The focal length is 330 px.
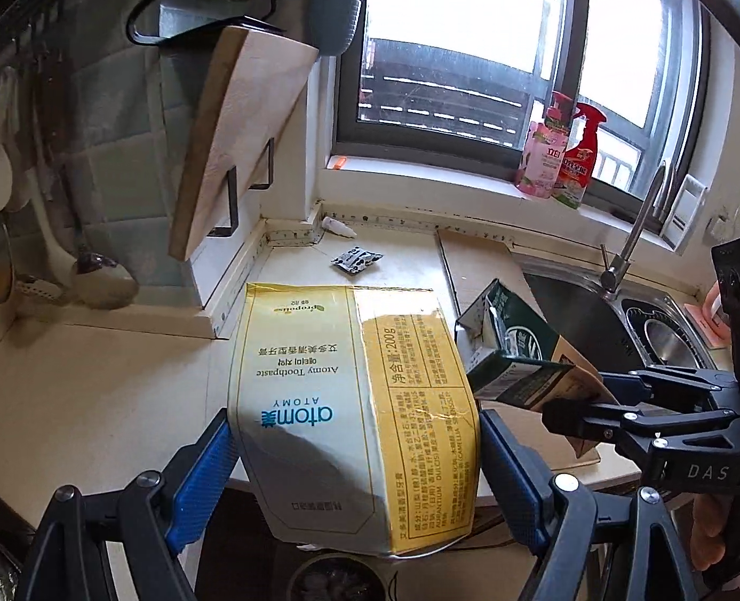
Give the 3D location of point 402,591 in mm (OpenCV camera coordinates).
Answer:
(111, 847, 683)

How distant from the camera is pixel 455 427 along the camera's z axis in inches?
3.93

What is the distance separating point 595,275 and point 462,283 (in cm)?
42.3

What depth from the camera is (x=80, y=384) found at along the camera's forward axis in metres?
0.318

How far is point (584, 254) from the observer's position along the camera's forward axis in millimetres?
717

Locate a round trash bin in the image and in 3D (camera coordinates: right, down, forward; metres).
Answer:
(337, 592), at (-0.077, 0.781, 0.623)

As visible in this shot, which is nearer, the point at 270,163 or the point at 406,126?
the point at 270,163

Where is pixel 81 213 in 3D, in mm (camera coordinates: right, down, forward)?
(-357, -120, 284)

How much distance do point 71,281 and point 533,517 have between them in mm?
530

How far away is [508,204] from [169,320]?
695 millimetres

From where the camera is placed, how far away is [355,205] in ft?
2.246

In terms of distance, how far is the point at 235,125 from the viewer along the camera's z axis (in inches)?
10.20

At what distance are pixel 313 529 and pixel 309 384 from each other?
50mm

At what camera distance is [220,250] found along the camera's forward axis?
0.439m

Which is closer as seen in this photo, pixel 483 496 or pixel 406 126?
pixel 483 496

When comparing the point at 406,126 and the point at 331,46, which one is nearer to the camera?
the point at 331,46

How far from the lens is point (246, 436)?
0.094m

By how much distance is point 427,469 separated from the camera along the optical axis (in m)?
0.090
